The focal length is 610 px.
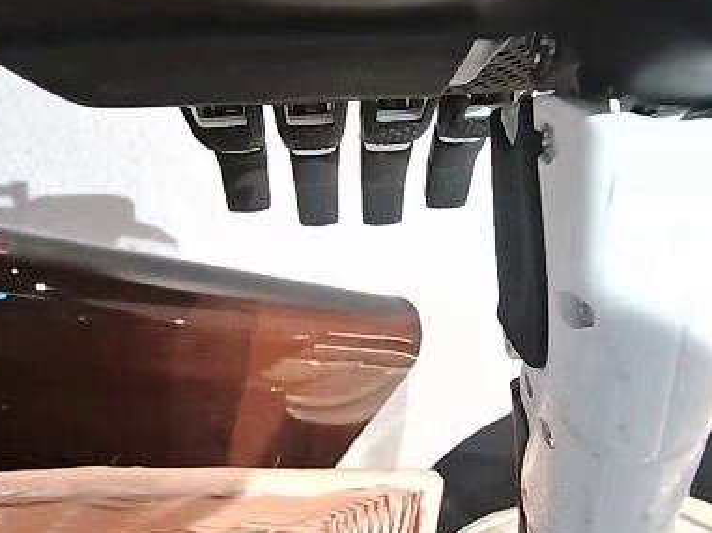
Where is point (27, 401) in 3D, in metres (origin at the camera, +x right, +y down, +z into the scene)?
(-0.138, 0.056, 0.248)

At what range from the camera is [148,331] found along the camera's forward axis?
25.7 cm

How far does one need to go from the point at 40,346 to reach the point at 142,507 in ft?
0.252

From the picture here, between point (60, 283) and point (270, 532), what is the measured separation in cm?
14.4

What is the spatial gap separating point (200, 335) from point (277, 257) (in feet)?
0.981

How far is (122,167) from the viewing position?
49.9 cm

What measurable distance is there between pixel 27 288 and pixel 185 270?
0.198 ft

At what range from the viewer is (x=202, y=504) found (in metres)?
0.227

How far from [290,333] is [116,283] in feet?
0.286

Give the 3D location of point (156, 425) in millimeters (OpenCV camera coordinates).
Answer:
(-97, 77, 288)

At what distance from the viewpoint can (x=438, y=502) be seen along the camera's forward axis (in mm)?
256

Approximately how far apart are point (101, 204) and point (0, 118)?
95mm

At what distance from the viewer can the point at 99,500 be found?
0.675 ft

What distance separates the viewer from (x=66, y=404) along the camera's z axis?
258 millimetres

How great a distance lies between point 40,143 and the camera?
0.466 meters

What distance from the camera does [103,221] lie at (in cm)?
48.6

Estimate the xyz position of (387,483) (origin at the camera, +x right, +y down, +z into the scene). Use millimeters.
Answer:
(13, 93, 256)

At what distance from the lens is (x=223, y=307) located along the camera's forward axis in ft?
0.874
